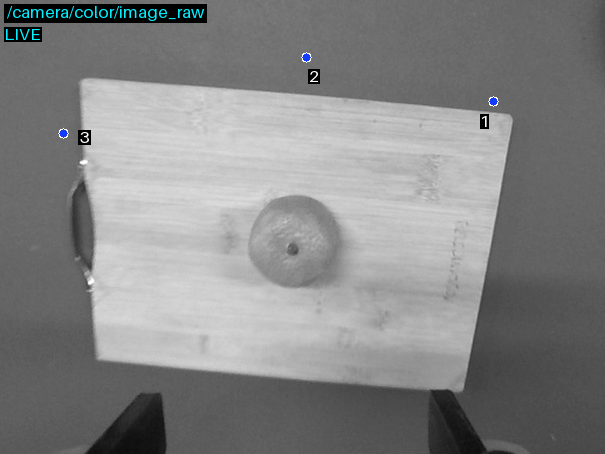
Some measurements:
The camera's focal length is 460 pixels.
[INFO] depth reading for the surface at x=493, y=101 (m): 0.350
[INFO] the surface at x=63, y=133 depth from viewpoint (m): 0.381
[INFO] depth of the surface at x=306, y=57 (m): 0.354
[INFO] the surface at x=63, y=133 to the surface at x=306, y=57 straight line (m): 0.206
